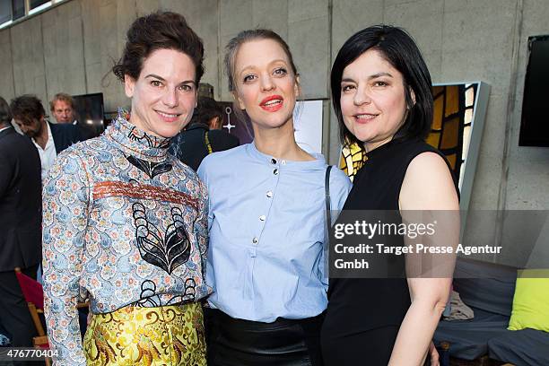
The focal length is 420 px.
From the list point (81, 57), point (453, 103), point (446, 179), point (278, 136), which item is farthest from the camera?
point (81, 57)

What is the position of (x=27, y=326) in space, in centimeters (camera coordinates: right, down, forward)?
(-168, 97, 286)

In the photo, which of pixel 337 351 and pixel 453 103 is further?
pixel 453 103

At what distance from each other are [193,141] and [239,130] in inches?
92.1

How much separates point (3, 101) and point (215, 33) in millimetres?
3487

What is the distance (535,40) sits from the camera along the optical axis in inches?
113

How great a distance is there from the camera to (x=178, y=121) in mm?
1251

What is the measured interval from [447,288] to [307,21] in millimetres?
4161

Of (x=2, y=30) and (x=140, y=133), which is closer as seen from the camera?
(x=140, y=133)

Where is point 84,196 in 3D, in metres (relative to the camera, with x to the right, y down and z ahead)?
(-0.49, 0.04, 1.08)

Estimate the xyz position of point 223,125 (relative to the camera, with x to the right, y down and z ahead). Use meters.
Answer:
(-0.57, -0.65, 4.77)

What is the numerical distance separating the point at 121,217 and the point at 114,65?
496 millimetres

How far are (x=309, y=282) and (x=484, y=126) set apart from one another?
2799mm

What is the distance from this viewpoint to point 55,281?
1.07 meters

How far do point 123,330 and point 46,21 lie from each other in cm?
1039

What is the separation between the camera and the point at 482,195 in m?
3.50

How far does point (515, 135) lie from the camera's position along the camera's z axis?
3285 mm

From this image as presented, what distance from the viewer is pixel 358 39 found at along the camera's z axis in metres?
1.13

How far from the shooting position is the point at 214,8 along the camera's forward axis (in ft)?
18.7

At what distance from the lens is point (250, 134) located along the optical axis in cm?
167

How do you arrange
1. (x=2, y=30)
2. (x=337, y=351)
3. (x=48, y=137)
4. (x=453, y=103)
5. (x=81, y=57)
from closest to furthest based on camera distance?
(x=337, y=351) < (x=453, y=103) < (x=48, y=137) < (x=81, y=57) < (x=2, y=30)

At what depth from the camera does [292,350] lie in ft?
3.98

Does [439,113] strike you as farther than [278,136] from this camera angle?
Yes
